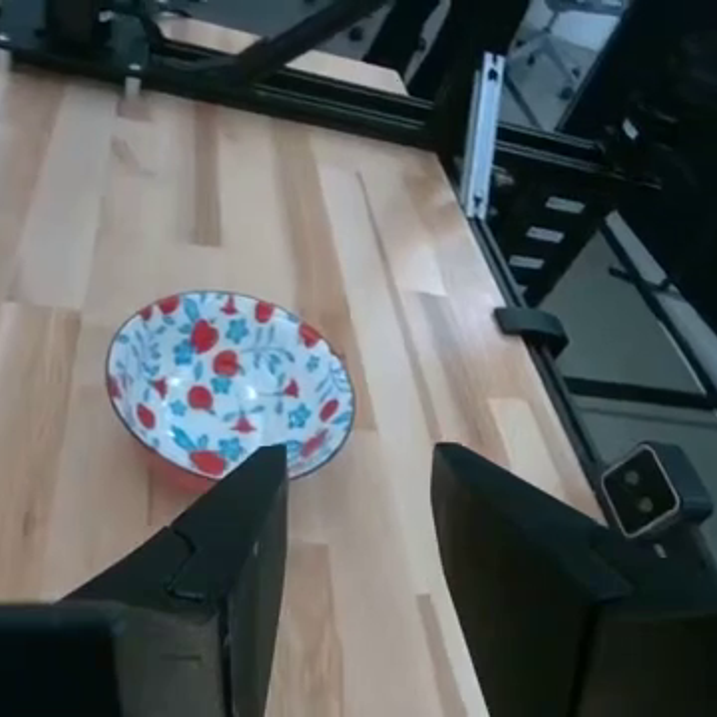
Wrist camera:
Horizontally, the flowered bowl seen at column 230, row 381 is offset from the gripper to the left.
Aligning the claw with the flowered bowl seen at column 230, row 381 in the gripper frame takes 5.4 centimetres to the left and 7.7 centimetres down.
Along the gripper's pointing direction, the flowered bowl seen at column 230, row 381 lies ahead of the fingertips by 24.0 centimetres.
